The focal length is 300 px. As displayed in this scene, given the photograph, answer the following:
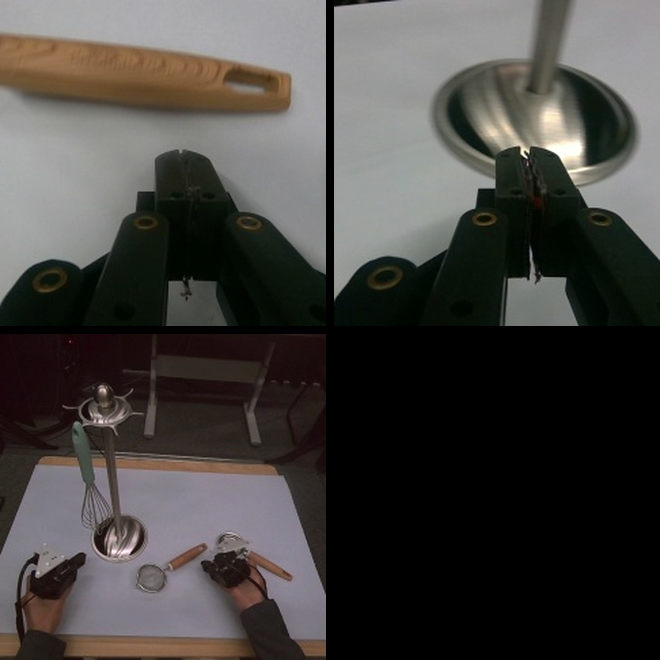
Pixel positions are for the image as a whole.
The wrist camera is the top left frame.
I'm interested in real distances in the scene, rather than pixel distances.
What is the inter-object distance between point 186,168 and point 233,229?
25 mm

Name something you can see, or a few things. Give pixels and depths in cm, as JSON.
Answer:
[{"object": "wooden-handled spoon", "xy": [133, 75], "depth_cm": 11.5}]

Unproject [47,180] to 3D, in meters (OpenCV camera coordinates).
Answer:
(-0.047, 0.007, 0.117)

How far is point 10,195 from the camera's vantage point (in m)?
0.11

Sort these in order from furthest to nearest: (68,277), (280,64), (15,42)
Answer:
1. (280,64)
2. (15,42)
3. (68,277)

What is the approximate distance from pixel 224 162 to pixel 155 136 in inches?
1.19

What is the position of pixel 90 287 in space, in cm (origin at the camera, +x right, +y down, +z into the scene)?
(-1.5, 2.6, 6.0)

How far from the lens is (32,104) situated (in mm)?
130

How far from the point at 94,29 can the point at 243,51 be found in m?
0.07

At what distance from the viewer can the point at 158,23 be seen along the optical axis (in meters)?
0.15

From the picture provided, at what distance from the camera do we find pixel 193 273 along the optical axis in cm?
7.7

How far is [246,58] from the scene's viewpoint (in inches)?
5.51

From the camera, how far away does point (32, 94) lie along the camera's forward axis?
13.2cm

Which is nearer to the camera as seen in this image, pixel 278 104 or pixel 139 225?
pixel 139 225

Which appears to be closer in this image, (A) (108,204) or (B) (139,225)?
(B) (139,225)

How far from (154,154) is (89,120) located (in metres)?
0.03

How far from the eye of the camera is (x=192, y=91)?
0.389 ft

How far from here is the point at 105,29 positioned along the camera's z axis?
148 mm
